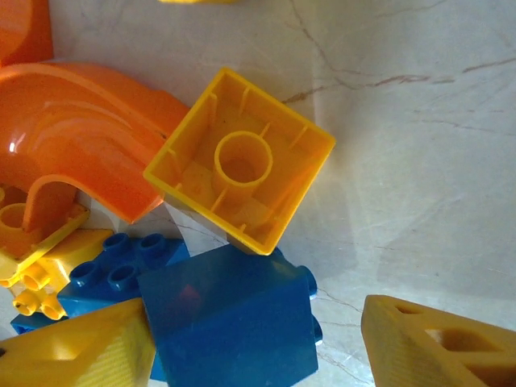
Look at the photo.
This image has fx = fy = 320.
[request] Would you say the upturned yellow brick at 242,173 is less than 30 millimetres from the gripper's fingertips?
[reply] no
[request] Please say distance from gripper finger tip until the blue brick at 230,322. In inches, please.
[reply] roughly 0.7 inches
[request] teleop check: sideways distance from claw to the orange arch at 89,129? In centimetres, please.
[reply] 4.8 centimetres to the left, more or less.
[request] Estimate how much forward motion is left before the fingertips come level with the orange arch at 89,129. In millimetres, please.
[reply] 19 millimetres.
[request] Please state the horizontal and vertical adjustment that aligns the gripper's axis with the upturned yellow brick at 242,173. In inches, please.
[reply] Go 0.2 inches to the left and 1.6 inches up.
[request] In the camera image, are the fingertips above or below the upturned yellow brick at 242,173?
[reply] In the camera image, the fingertips are below the upturned yellow brick at 242,173.
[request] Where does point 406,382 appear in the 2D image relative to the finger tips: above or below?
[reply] In the 2D image, point 406,382 is below the finger tips.
